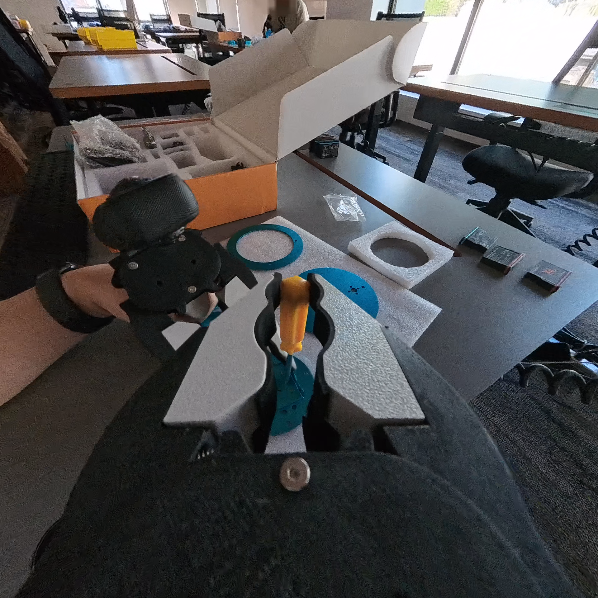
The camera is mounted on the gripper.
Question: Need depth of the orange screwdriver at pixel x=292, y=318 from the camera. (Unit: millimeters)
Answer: 145 millimetres

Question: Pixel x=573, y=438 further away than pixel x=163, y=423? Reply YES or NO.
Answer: YES

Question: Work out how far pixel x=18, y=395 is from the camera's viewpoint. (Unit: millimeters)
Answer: 239 millimetres

